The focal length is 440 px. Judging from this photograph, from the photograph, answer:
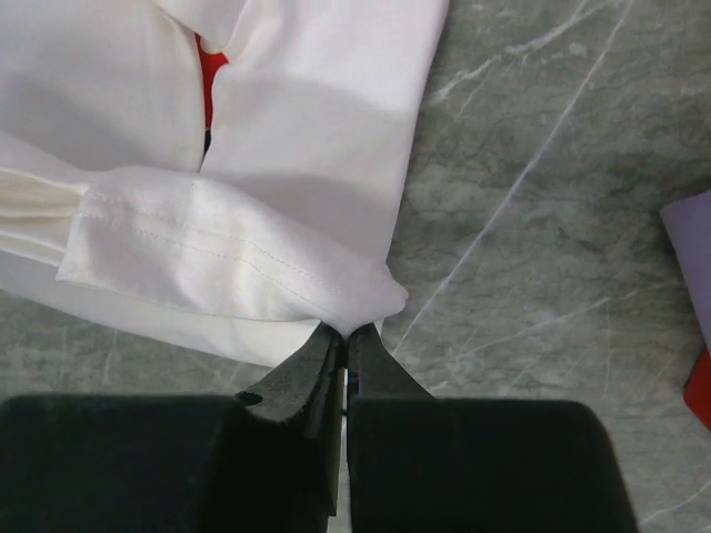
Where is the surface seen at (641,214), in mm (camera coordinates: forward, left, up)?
(231, -148, 26)

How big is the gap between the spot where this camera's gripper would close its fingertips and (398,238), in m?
0.10

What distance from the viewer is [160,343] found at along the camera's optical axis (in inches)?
10.76

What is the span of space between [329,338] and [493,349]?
0.577 feet

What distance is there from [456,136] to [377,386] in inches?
6.81

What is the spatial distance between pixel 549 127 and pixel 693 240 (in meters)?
0.08

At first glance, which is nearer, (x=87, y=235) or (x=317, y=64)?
(x=87, y=235)

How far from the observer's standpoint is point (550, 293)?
0.815ft

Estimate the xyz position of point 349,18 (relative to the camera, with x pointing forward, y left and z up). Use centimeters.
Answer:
(20.0, 0.7, 11.4)

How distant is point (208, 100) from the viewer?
0.720ft

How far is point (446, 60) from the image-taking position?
0.694 feet

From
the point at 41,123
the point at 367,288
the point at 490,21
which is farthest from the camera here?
the point at 41,123

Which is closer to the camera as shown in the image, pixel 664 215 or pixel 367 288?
pixel 367 288

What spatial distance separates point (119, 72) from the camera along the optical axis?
0.22 metres

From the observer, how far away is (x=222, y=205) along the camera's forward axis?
0.14 meters

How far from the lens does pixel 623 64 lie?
0.682 feet

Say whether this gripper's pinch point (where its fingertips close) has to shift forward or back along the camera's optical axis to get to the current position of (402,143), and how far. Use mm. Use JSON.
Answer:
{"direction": "forward", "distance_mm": 65}

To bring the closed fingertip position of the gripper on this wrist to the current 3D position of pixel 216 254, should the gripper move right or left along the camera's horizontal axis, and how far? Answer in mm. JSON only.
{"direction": "left", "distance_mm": 45}

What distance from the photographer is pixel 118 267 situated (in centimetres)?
15.0

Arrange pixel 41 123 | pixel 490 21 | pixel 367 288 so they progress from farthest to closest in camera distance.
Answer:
pixel 41 123 → pixel 490 21 → pixel 367 288

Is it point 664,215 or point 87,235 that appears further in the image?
point 664,215

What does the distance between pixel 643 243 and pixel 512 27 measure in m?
0.13

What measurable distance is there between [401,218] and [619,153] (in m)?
0.12

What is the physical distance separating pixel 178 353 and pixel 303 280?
0.18m

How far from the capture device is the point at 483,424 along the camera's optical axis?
0.107ft

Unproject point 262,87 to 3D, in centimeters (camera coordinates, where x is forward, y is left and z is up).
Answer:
(21.4, 5.0, 8.7)

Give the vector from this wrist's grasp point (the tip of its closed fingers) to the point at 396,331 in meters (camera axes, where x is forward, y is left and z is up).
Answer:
(0.112, -0.024, -0.022)
